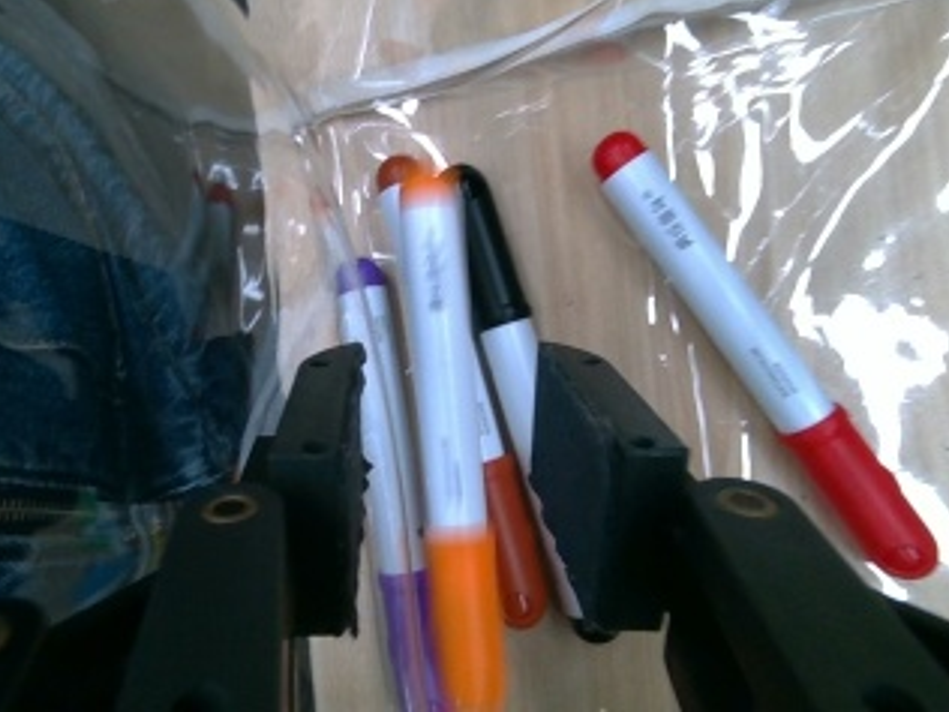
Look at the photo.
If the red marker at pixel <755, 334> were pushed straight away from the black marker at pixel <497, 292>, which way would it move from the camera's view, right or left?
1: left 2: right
2
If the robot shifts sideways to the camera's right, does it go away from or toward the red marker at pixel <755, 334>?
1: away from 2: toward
2
